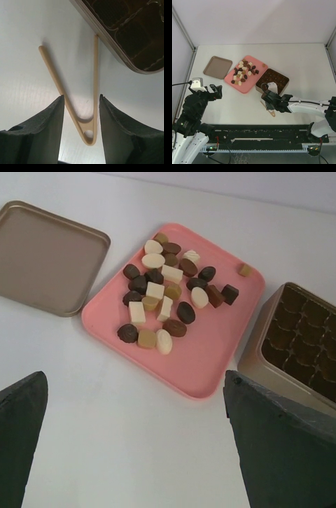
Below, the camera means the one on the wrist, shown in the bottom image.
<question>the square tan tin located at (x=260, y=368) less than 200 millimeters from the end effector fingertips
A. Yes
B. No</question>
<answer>B</answer>
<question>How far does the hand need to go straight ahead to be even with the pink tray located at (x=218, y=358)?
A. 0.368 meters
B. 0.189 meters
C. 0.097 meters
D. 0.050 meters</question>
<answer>B</answer>
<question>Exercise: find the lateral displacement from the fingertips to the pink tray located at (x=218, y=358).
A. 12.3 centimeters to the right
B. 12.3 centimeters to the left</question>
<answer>A</answer>
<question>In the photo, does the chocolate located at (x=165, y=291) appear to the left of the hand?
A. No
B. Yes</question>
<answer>A</answer>
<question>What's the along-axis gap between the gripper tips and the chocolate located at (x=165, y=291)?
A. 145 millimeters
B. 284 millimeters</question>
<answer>B</answer>
